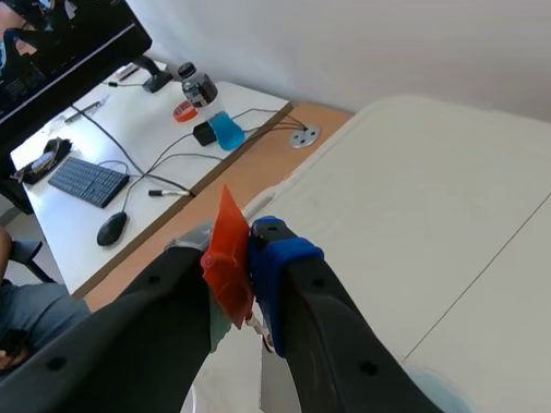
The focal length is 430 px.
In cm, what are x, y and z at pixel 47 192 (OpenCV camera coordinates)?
(-71.4, -4.4, 135.6)

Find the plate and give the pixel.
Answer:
(445,397)

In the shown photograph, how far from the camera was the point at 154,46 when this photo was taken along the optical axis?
1665 mm

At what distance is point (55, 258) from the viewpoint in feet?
3.52

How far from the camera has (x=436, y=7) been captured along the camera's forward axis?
1.985ft

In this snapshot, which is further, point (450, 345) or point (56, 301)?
point (56, 301)

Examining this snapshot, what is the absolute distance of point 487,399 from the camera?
0.29m

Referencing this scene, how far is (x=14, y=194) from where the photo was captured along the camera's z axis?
7.654 feet

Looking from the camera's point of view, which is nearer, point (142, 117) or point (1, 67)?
point (1, 67)

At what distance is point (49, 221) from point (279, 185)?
94.2 centimetres

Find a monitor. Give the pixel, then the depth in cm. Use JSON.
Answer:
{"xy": [34, 40], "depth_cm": 118.2}

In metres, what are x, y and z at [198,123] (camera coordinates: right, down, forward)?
(-0.218, -0.234, 1.227)

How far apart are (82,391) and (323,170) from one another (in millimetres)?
480

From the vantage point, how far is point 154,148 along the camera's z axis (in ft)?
4.05

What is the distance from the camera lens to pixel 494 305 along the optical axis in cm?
33.7

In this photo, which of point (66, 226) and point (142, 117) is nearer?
point (66, 226)

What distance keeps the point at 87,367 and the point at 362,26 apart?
0.78 meters

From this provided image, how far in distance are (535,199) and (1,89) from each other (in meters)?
1.31

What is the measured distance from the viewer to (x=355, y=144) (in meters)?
0.54
